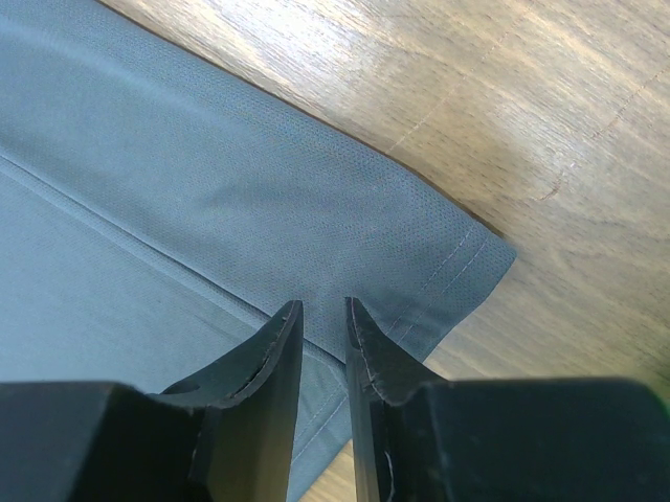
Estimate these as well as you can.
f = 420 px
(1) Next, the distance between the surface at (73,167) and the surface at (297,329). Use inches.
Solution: About 5.5 inches
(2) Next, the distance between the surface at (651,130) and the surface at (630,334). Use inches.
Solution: About 2.9 inches
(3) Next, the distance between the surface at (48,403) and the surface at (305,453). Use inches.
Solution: About 8.0 inches
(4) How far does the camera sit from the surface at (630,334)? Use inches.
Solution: About 6.1 inches
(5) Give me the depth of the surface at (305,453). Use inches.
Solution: About 8.5 inches
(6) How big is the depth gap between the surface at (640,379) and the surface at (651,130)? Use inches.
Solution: About 1.1 inches
